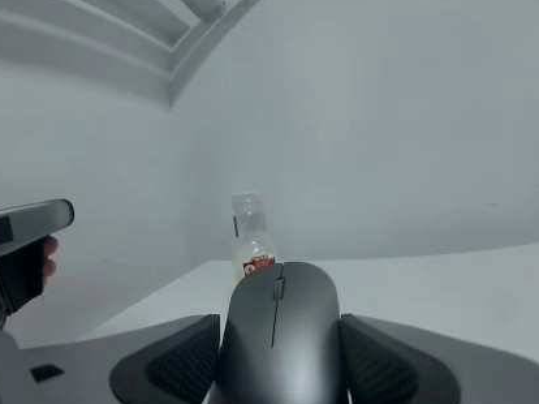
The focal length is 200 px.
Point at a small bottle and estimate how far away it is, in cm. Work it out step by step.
Pixel: (254, 250)
Edges: (235, 237), (269, 237)
Size in pixels = 269 − 235 = 34 px
Real size ≈ 4.4 cm
Distance = focal length × real size ÷ size in pixels = 200 × 4.4 ÷ 34 = 25.9 cm
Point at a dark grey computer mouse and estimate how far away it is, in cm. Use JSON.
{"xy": [275, 390], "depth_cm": 6.3}
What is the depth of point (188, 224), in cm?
88.6
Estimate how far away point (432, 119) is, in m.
0.50
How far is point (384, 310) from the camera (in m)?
0.28
